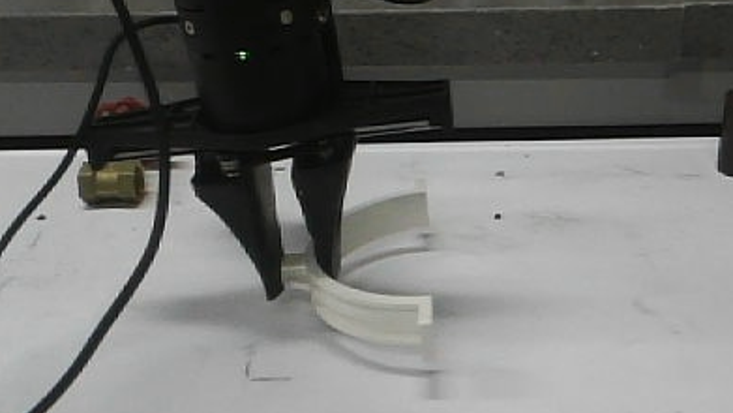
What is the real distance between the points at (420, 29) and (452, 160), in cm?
9.1
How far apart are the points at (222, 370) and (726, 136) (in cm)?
34.8
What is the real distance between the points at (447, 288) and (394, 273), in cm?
3.3
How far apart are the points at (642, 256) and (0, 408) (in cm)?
32.0
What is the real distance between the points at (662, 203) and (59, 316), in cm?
34.3
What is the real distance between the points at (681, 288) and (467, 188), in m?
0.170
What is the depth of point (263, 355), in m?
0.419
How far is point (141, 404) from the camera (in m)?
0.388
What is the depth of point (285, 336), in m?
0.433
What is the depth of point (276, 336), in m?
0.433
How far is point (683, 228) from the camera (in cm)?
53.0
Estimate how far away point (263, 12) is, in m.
0.364
